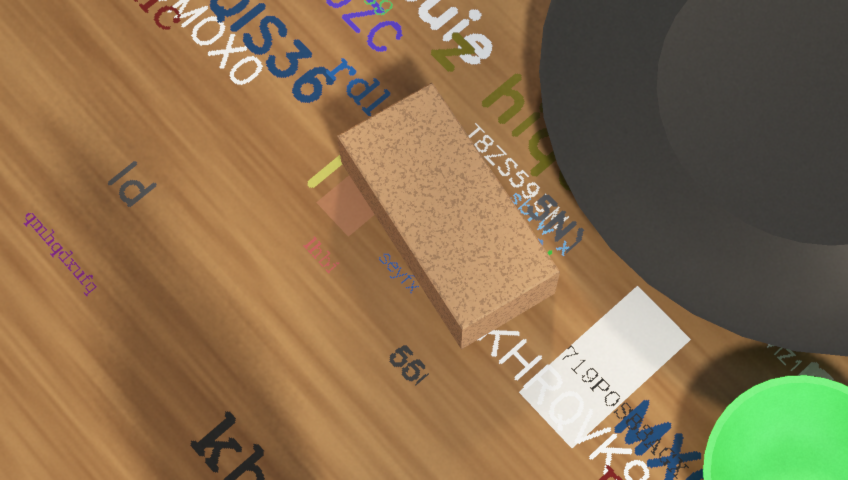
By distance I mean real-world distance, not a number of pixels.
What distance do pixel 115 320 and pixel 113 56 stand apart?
0.128 m

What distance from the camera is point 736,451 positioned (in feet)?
2.094

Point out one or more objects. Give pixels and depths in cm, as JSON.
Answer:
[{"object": "box", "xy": [447, 215], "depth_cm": 64.8}]

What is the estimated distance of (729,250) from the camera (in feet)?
2.187

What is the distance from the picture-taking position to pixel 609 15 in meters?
0.701

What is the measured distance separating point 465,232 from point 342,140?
6.8 cm

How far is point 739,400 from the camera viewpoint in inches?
24.69

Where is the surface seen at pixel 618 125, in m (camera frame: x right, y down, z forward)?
(0.087, -0.051, 0.685)

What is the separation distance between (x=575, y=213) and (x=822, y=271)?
0.110 metres

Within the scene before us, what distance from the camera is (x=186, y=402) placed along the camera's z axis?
0.656 metres

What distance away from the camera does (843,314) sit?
651mm

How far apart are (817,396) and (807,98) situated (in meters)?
0.143

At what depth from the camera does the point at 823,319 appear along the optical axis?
2.130 ft

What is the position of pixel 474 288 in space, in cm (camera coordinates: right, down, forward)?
(2.1, 2.0, 63.8)

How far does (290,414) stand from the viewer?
65.4 cm

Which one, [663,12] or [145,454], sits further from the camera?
[663,12]

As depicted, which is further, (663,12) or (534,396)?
(663,12)
